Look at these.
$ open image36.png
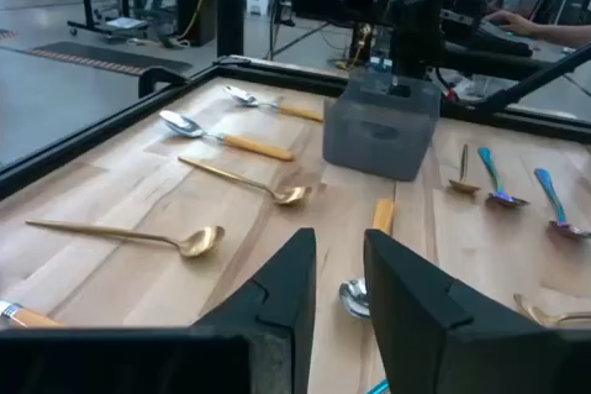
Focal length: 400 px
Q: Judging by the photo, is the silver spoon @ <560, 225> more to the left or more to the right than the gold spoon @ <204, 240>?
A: right
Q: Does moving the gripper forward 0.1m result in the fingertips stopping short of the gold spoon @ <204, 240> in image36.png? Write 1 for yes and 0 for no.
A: 1
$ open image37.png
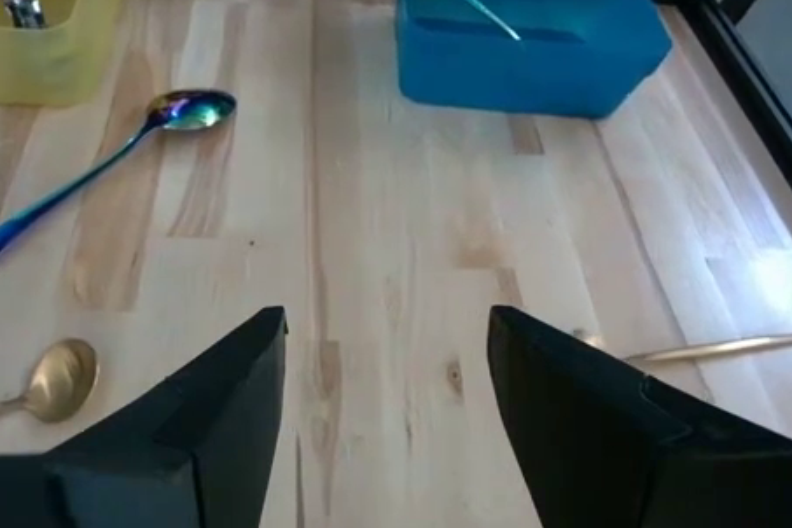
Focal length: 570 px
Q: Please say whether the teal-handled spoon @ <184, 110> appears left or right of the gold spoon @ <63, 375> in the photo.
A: right
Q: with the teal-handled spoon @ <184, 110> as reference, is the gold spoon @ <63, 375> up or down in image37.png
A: down
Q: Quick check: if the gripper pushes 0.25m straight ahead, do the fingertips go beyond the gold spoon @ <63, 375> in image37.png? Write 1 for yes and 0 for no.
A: 1
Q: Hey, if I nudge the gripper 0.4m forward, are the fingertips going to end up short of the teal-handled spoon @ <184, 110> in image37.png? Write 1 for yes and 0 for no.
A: 0
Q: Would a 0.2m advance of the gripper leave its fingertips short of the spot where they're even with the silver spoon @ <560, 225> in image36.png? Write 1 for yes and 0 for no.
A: 1
